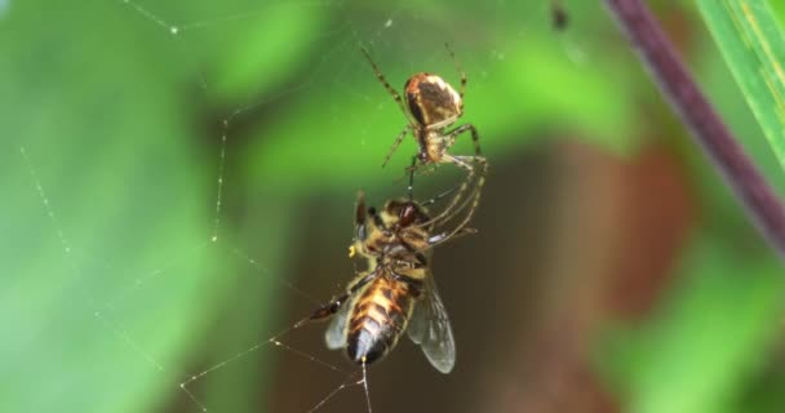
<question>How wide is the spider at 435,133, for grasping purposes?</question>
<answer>In reality, the spider at 435,133 is 0.7 cm wide.</answer>
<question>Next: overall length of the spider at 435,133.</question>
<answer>The longest visible dimension of the spider at 435,133 is 1.5 cm.</answer>
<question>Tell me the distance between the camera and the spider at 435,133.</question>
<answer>Seen from the camera, the spider at 435,133 lies at a depth of 11.9 cm.</answer>
